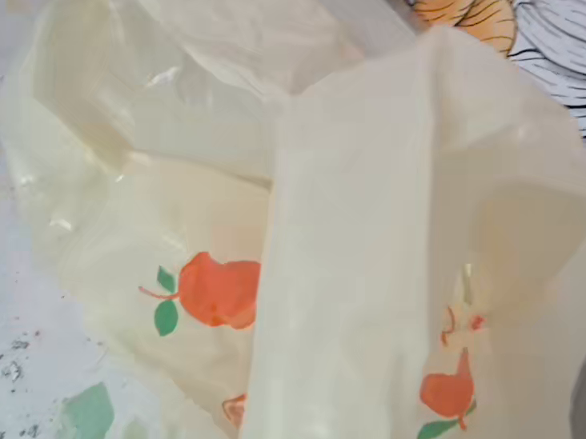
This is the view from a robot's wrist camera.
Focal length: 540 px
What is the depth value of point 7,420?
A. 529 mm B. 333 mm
B
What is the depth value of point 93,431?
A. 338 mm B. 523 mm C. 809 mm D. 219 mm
A
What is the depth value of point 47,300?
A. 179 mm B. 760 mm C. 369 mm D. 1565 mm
C
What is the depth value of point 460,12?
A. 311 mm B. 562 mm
B
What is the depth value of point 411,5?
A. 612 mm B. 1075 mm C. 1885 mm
A
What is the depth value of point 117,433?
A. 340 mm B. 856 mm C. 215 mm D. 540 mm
A
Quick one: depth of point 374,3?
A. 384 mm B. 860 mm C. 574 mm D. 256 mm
C
